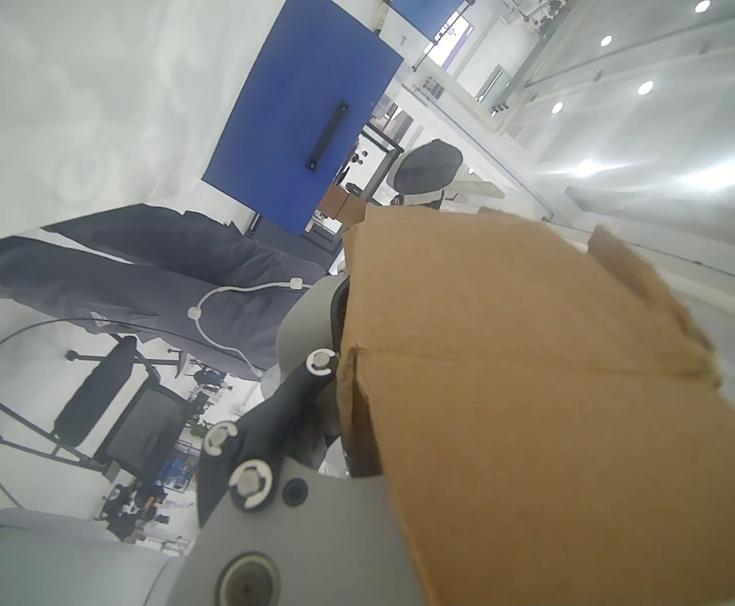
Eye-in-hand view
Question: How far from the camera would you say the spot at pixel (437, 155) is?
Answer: Roughly 8.1 inches

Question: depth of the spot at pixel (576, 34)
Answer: Roughly 162.6 inches

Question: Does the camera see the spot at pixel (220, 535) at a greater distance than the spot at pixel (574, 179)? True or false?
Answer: False

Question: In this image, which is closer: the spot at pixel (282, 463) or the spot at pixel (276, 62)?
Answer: The spot at pixel (282, 463)

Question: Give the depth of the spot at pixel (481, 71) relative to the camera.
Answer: Roughly 208.6 inches

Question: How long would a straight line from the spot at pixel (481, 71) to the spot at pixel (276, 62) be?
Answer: Roughly 274.6 inches

